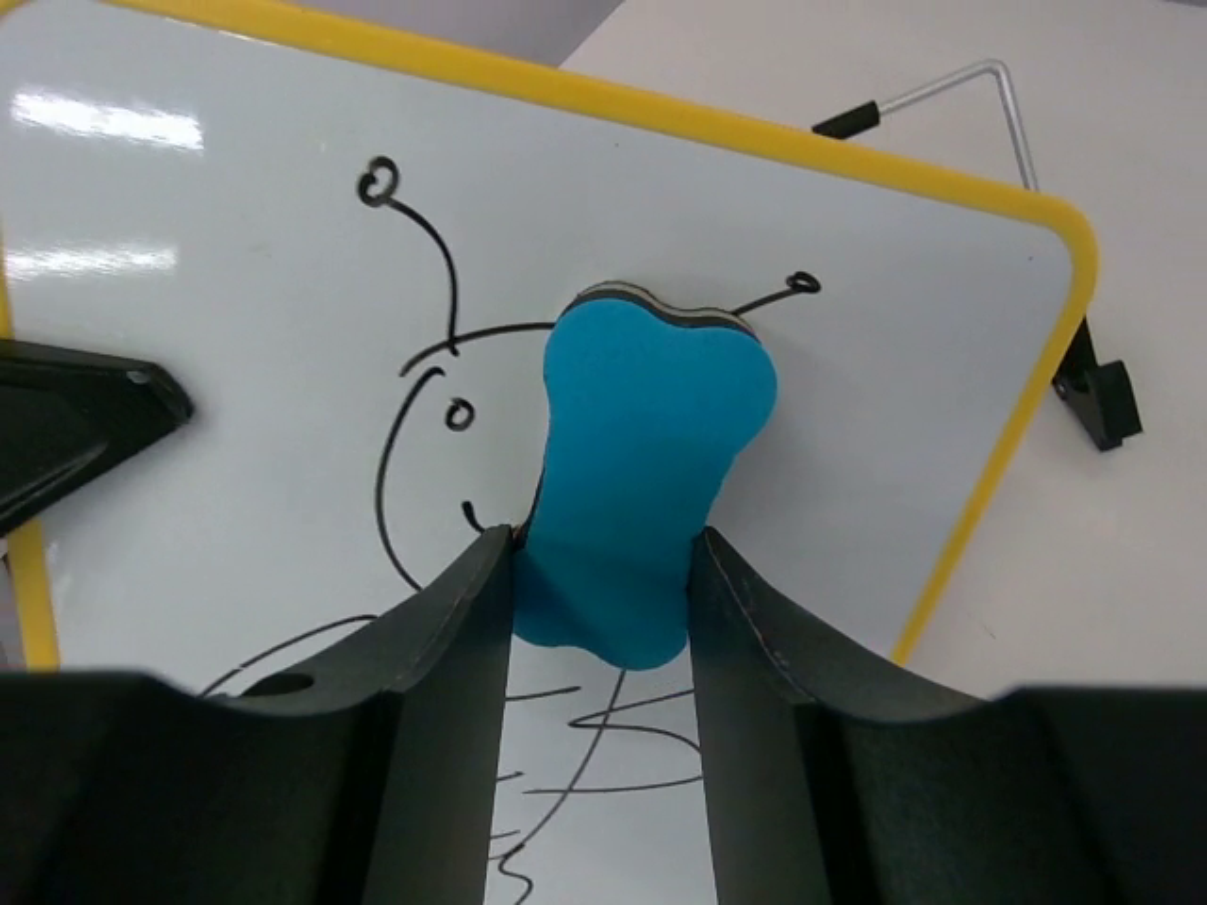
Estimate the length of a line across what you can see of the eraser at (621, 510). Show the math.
Actual size ~ 6.8 cm
Edges: (582, 648), (679, 309)
Size in pixels = sqrt((679 - 582)**2 + (648 - 309)**2) = 353 px
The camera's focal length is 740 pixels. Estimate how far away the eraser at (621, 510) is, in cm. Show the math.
Depth = focal length * actual size / size in pixels = 740 * 6.8 / 353 = 14.3 cm
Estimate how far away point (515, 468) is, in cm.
15.0
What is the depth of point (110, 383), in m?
0.121
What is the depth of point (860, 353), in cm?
14.9
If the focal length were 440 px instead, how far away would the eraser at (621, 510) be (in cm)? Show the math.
Depth = focal length * actual size / size in pixels = 440 * 6.8 / 353 = 8.5 cm
